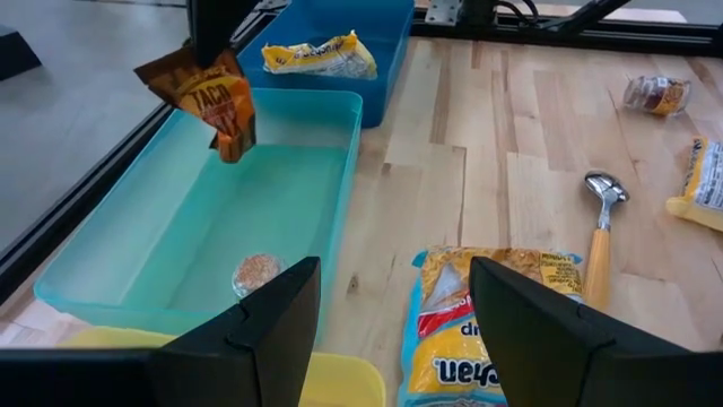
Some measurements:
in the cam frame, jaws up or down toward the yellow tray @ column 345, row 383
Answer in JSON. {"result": "down"}
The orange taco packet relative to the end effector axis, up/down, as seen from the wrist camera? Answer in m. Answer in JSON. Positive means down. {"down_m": -0.041}
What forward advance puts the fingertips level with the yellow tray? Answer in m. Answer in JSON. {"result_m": 0.075}
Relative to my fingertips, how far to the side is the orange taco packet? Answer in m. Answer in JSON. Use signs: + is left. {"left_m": 0.150}
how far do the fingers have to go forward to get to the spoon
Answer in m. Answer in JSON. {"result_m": 0.247}
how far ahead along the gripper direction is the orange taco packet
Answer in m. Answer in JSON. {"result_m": 0.244}
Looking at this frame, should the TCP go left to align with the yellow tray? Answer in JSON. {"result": true}
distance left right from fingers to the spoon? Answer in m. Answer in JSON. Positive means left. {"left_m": -0.224}
